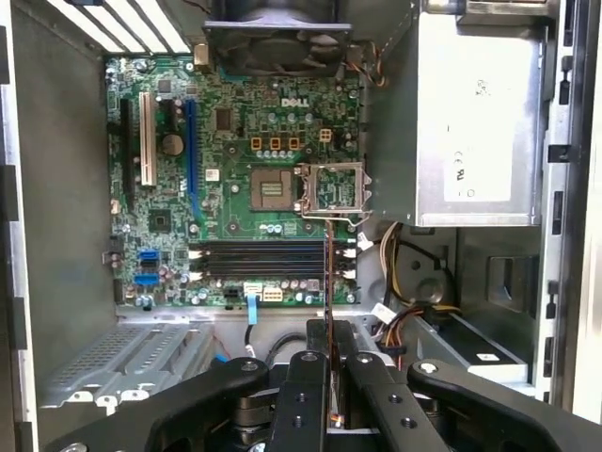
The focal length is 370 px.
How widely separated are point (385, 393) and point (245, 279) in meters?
0.293

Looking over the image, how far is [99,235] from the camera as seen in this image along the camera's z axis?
345 millimetres

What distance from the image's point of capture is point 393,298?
0.388 meters

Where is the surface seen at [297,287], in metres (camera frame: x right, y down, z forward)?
(-0.004, 0.058, 0.376)

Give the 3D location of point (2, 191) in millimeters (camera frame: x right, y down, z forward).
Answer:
(-171, -22, 209)

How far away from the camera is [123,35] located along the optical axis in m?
0.310

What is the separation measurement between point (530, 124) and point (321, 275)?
0.219 meters

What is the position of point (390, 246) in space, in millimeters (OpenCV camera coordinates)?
(90, 16, 377)

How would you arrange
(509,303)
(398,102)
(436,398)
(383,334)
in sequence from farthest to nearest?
(383,334) → (398,102) → (509,303) → (436,398)

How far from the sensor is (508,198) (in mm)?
234

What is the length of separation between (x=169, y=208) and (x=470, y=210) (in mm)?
272

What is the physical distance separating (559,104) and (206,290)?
0.324 m

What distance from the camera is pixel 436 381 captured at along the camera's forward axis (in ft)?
0.333

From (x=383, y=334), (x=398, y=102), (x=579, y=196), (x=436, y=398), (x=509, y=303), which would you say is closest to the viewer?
(x=436, y=398)

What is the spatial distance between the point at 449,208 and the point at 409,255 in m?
0.164

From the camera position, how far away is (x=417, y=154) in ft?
0.753

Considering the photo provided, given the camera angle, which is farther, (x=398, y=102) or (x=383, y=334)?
(x=383, y=334)

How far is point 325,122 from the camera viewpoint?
365 millimetres

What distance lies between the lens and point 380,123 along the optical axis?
1.050 ft

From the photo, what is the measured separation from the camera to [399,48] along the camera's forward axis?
0.850ft

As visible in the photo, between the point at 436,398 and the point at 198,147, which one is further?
the point at 198,147

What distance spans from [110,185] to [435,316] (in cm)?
32.8

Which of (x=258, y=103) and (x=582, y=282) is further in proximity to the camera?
(x=258, y=103)
